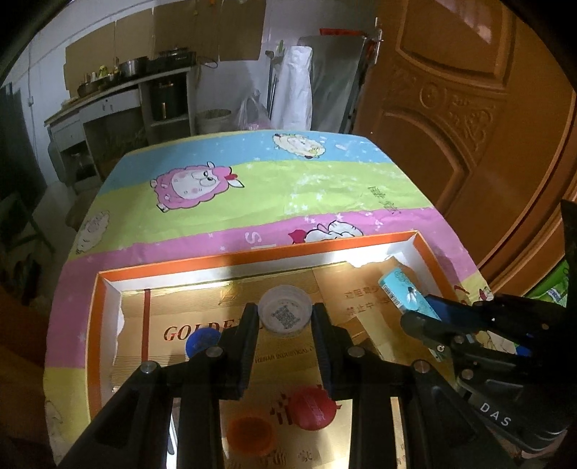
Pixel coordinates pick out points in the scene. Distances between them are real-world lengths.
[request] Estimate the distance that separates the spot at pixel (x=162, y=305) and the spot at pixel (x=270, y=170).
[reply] 22.3 centimeters
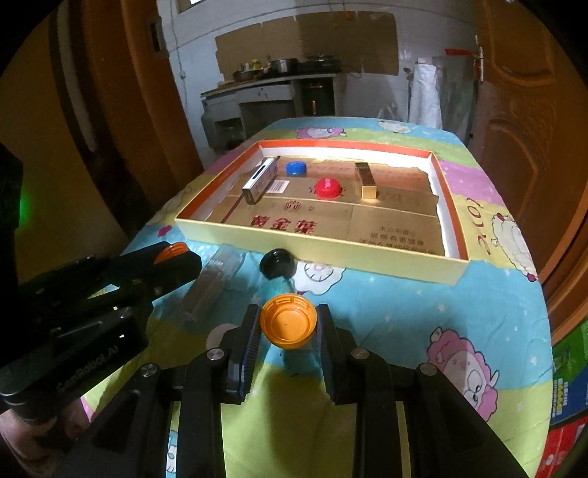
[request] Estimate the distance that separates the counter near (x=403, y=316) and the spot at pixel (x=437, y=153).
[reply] 36.8 centimeters
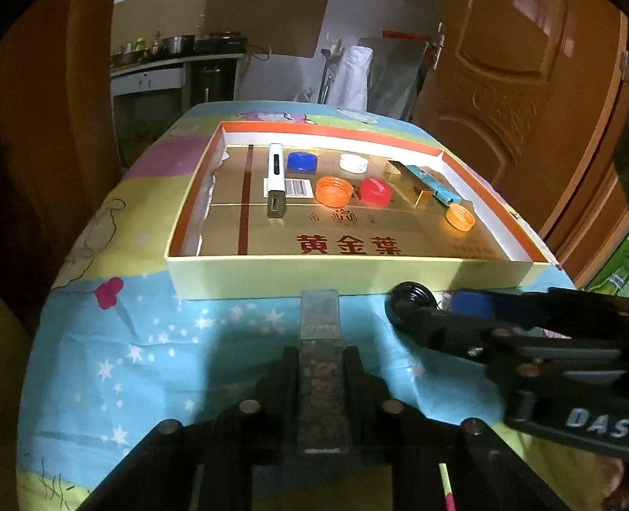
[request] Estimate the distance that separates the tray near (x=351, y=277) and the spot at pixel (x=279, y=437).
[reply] 9.4 centimeters
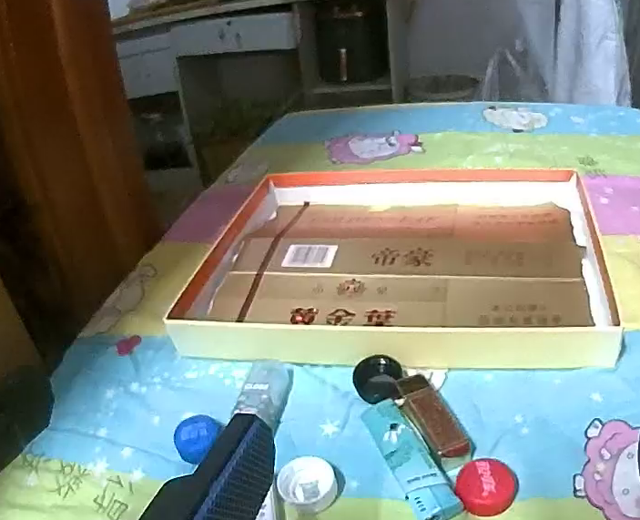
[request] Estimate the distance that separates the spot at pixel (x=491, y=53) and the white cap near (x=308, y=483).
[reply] 222.9 centimeters
